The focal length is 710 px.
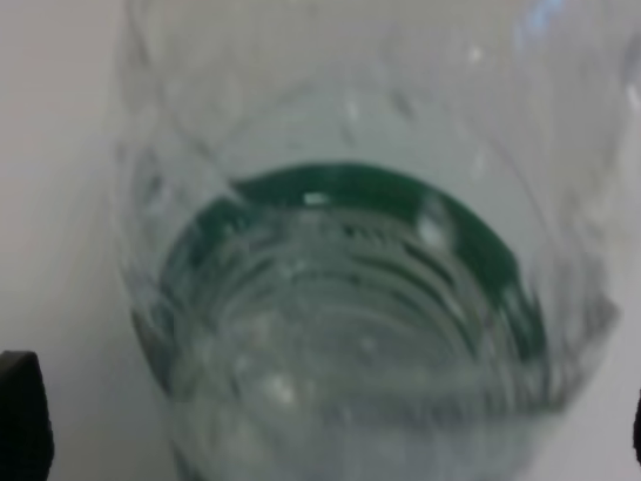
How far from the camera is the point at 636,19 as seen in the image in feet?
1.026

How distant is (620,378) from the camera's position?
0.198 m

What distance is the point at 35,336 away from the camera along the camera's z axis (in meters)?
0.192

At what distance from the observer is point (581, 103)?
10.73 inches

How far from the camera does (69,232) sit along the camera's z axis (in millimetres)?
214

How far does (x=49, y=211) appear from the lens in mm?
219

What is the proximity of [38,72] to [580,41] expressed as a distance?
8.40 inches

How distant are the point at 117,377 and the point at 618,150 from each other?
187 millimetres

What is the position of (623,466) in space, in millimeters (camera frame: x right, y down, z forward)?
(77, 57, 182)

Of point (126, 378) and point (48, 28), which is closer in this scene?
point (126, 378)

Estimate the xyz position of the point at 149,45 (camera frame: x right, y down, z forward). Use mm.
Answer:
(-63, -72, 266)

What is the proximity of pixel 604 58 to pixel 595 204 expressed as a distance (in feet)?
0.280

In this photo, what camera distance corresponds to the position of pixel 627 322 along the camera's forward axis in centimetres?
21.0

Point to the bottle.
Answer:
(348, 246)

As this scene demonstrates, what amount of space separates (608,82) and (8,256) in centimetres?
22.7

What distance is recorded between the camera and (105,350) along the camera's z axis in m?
0.191

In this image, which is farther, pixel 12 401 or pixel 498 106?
pixel 498 106

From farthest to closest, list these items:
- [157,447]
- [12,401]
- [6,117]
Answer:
1. [6,117]
2. [157,447]
3. [12,401]
